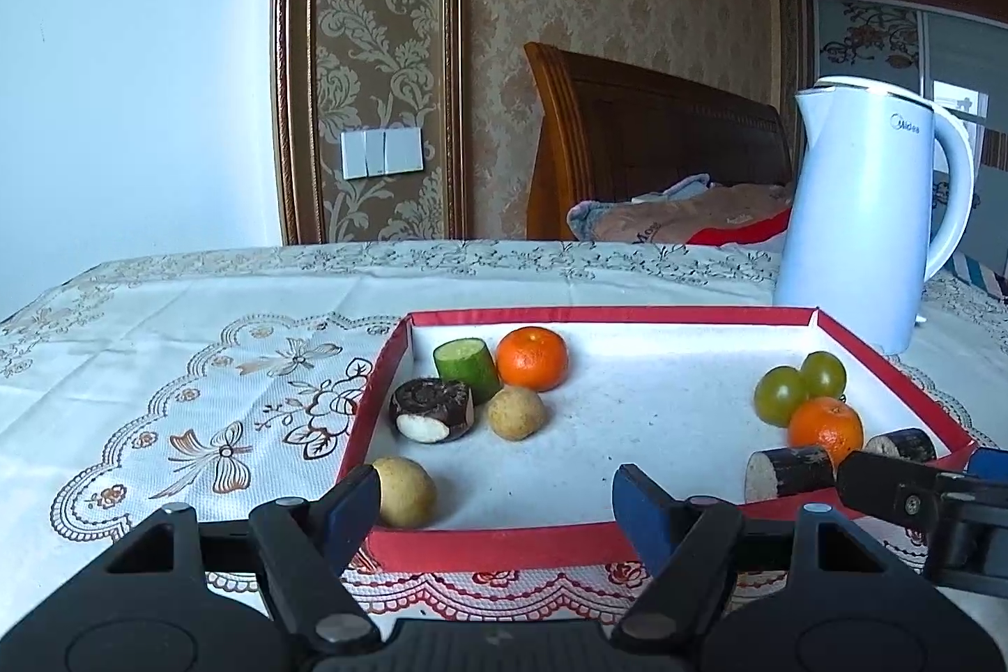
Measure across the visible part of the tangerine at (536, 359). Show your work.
Physical size: about 4.3 cm
Edge pixels: (495, 359), (567, 359)
Size in the image = 567 - 495 = 72 px
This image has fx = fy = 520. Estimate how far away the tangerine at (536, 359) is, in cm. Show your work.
Depth = focal length * physical size / size in the image = 520 * 4.3 / 72 = 31.1 cm
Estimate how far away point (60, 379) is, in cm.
32.0
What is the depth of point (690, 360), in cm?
34.9
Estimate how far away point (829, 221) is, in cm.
37.2
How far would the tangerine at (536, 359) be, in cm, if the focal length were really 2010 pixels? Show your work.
Depth = focal length * physical size / size in the image = 2010 * 4.3 / 72 = 120.0 cm
